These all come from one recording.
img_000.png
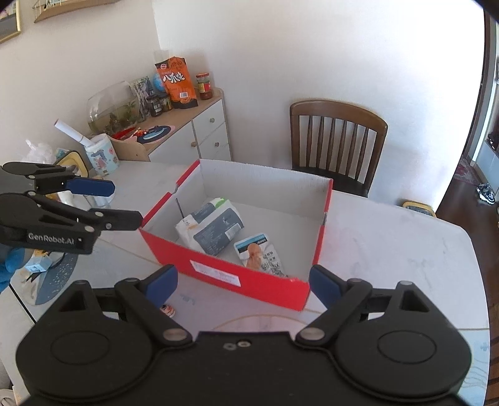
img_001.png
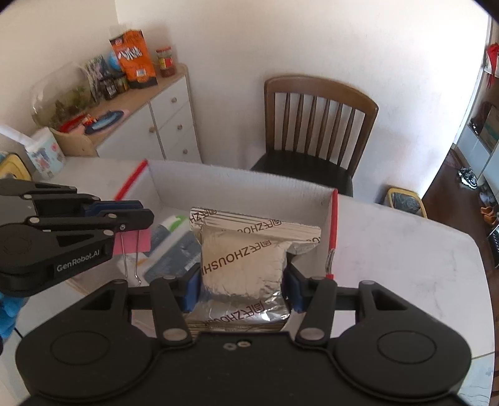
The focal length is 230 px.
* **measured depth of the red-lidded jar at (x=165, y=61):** 79.3 cm.
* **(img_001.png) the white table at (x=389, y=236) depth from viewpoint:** 34.9 cm.
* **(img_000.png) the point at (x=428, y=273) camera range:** 33.8 cm.
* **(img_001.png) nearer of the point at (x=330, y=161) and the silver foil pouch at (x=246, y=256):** The silver foil pouch at (x=246, y=256).
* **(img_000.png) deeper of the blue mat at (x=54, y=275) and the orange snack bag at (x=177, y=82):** The orange snack bag.
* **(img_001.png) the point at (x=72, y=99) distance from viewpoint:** 58.3 cm.
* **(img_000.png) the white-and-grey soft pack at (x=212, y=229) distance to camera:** 42.5 cm.
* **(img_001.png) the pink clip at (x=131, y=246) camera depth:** 18.9 cm.
